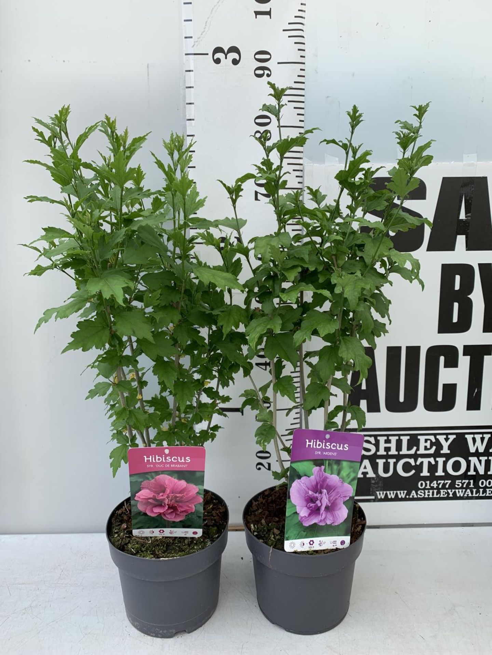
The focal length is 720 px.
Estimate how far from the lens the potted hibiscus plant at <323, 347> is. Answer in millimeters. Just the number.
1167

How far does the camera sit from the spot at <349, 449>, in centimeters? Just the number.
111.3

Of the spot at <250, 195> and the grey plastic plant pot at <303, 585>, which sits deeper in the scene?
spot at <250, 195>

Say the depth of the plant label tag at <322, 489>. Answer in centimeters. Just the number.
111.8

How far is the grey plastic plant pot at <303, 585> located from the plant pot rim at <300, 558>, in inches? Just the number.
2.2

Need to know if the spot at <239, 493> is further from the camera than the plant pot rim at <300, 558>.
yes

